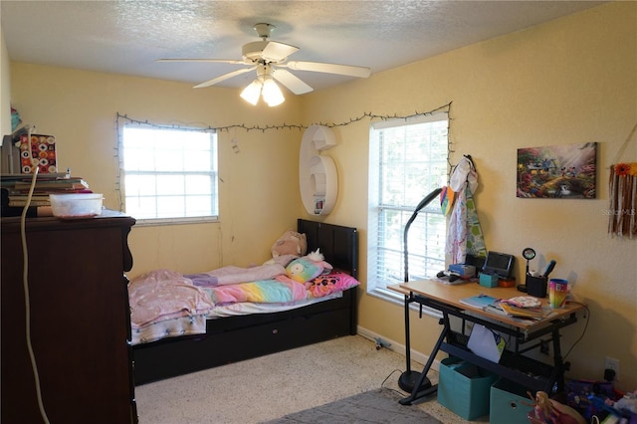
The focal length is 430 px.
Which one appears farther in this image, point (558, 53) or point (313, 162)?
point (313, 162)

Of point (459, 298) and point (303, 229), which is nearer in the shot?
point (459, 298)

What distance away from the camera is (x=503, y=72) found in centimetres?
285

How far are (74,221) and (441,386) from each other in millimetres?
2495

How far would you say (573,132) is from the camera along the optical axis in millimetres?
2490

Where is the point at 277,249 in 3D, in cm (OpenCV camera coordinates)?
(-45, 40, 461)

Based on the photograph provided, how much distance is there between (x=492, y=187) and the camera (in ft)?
9.71

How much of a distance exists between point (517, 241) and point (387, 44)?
1.61 m

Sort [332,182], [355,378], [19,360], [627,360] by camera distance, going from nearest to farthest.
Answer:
[19,360] → [627,360] → [355,378] → [332,182]

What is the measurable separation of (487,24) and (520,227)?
1.30 meters

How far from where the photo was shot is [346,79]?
159 inches

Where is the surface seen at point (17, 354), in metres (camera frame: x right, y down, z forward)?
(-0.88, 0.42, 1.24)

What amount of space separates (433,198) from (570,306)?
44.9 inches

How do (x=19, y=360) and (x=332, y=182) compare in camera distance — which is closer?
(x=19, y=360)

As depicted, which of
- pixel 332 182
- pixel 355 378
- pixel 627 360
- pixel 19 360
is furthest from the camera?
pixel 332 182

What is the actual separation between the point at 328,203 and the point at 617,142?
2.56 meters

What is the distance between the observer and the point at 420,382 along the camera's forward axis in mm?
2908

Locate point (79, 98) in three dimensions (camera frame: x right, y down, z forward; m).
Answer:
(-2.10, -1.00, 3.74)

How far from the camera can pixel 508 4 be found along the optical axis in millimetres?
2309

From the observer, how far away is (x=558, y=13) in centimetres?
246

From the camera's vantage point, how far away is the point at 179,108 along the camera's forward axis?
4.19 m

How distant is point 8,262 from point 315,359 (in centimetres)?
277

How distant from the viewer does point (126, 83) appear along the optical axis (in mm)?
3928
